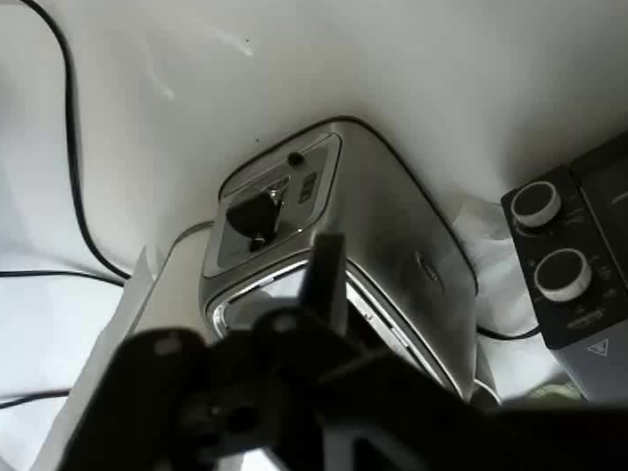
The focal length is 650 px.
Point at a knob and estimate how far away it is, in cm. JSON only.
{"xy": [564, 272], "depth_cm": 50.7}
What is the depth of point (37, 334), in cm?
76.3
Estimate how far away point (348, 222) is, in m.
0.48
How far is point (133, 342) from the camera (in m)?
0.11
